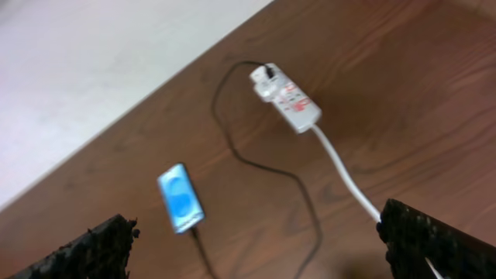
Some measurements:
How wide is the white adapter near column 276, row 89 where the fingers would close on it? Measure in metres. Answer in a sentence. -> The white adapter near column 276, row 89 is roughly 0.069 metres across.
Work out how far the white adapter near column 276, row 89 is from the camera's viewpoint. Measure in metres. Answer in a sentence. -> In camera coordinates, the white adapter near column 276, row 89 has a depth of 0.565 metres.
